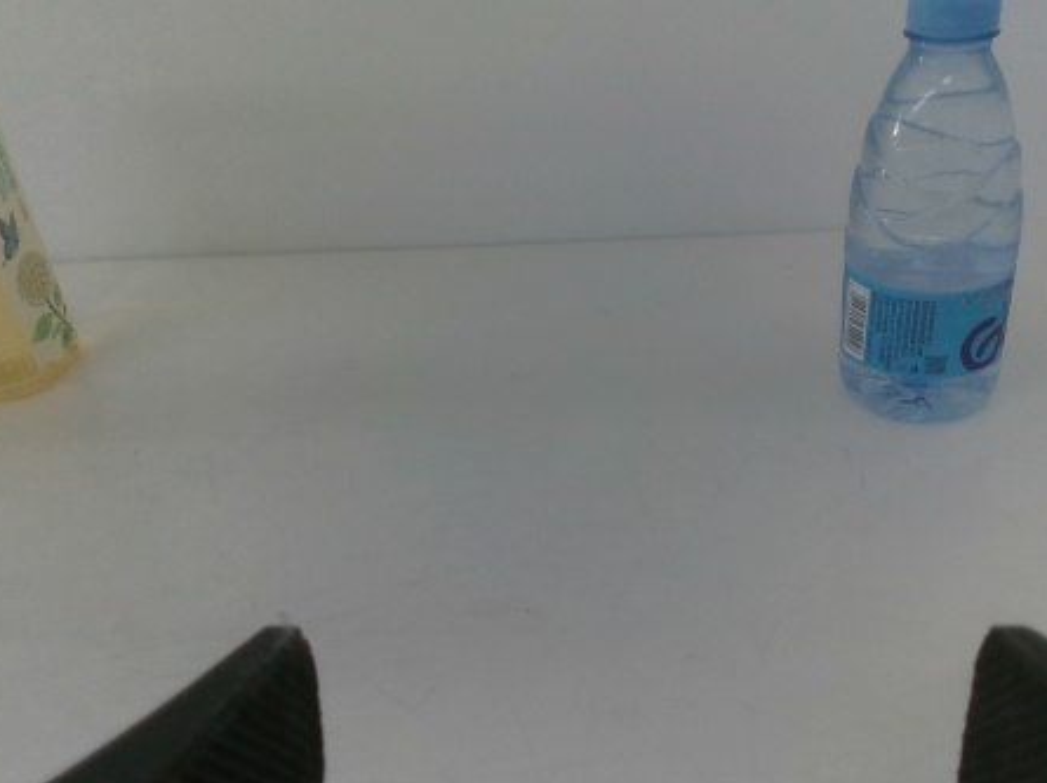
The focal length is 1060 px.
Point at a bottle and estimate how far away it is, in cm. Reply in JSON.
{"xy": [939, 201], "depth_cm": 39.3}
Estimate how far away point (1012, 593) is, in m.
0.349
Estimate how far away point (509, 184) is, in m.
0.619
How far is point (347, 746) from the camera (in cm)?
31.3
